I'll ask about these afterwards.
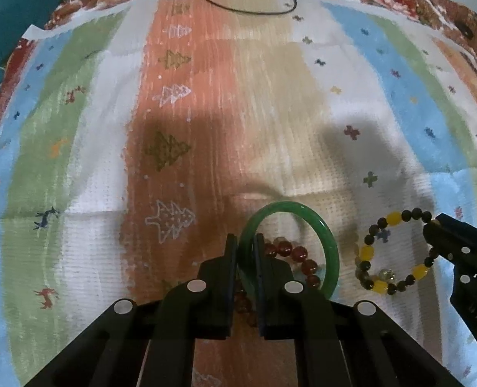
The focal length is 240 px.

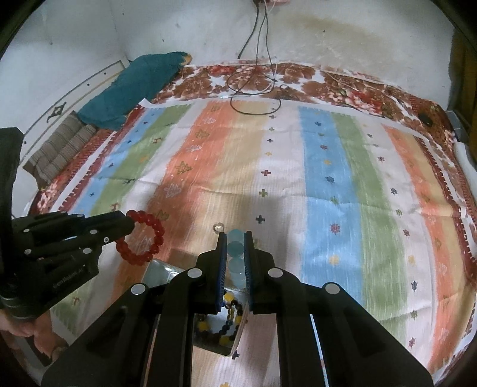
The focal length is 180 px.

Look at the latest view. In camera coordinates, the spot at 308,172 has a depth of 0.374 m.
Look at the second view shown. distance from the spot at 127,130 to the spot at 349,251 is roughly 0.762 m
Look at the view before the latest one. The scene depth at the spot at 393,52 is 0.301 m.
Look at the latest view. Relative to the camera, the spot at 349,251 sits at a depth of 0.262 m.
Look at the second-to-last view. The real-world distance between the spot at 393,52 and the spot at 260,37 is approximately 0.256 m.
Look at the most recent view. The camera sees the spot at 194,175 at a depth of 0.397 m.
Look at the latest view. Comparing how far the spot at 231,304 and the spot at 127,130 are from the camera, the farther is the spot at 127,130.
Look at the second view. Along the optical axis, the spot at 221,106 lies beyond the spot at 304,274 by 0.324 m.
